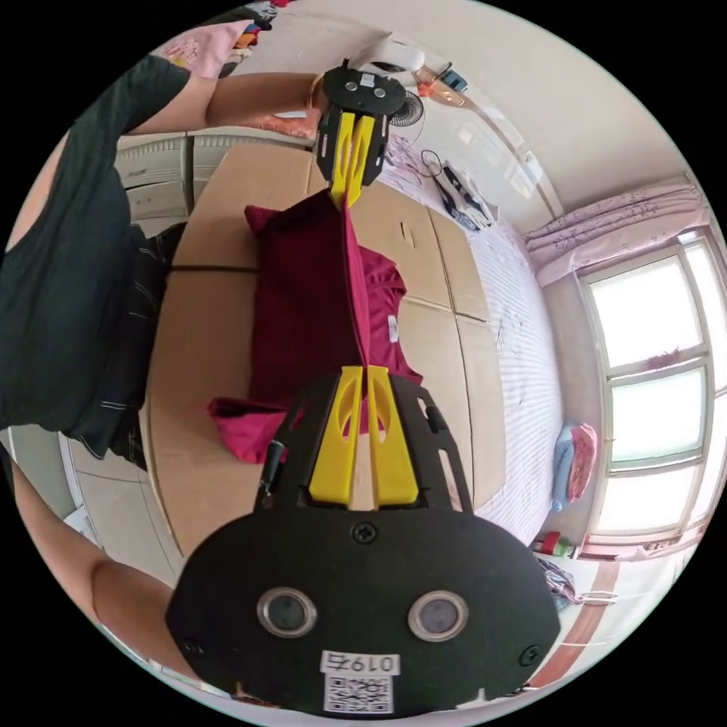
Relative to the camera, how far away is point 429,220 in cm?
100.2

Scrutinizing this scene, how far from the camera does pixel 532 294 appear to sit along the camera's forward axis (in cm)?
193.8

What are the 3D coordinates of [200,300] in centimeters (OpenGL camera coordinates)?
(-41.1, 17.4, -42.4)

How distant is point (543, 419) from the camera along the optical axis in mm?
1510

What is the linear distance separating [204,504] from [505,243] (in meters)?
2.913

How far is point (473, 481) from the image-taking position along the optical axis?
2.619 ft

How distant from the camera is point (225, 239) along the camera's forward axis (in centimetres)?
46.7

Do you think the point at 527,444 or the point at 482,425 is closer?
the point at 482,425

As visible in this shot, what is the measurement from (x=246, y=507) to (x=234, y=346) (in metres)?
0.388

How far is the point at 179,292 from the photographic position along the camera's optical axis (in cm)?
39.7

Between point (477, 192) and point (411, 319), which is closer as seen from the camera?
point (411, 319)

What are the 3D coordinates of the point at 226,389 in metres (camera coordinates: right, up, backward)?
(-0.317, -0.047, -0.428)

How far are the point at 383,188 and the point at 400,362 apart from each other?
93.7cm

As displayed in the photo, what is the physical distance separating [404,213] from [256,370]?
100.8cm

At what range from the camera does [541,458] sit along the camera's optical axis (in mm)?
1406

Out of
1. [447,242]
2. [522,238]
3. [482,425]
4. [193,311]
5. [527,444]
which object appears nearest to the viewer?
[193,311]

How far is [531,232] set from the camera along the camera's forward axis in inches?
84.07

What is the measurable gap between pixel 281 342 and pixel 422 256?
788 mm

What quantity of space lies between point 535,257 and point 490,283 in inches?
84.07

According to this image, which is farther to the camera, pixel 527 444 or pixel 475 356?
pixel 527 444

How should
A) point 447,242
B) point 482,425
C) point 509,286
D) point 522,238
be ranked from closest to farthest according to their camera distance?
point 482,425
point 447,242
point 509,286
point 522,238

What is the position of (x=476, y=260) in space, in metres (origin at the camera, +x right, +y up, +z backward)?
(0.805, 0.773, -1.264)

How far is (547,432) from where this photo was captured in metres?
1.563
